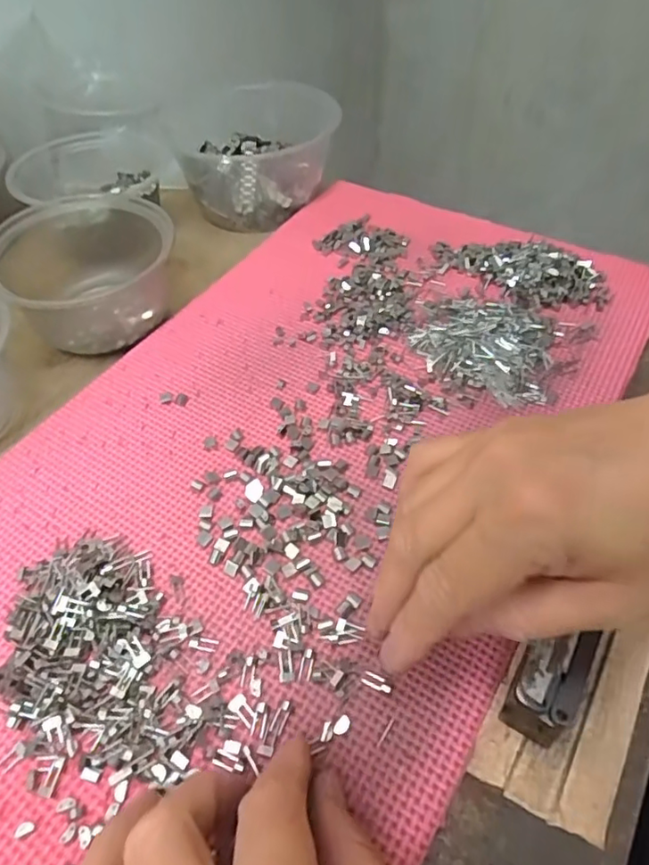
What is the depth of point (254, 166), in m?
0.462
